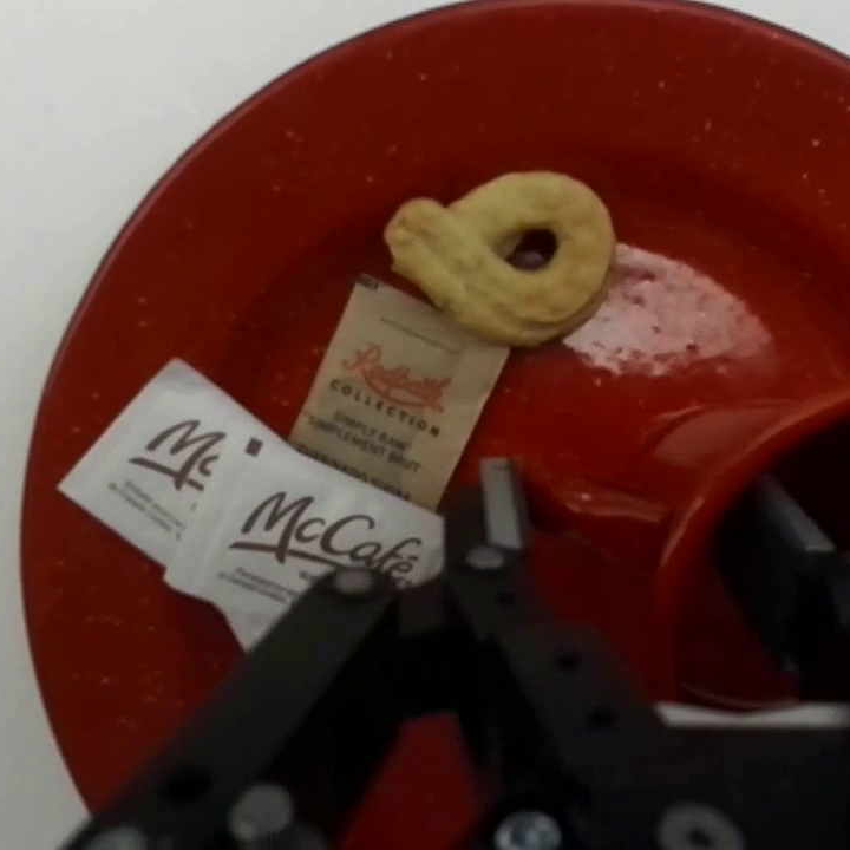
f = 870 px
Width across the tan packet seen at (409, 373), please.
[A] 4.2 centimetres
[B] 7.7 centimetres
[A] 4.2 centimetres
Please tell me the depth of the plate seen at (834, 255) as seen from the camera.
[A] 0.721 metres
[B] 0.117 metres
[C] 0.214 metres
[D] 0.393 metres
[C] 0.214 metres
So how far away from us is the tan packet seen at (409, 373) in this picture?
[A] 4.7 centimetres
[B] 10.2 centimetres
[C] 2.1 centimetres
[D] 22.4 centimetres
[D] 22.4 centimetres
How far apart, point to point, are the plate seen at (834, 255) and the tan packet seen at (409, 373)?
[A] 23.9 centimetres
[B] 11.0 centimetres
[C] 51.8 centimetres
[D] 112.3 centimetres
[B] 11.0 centimetres
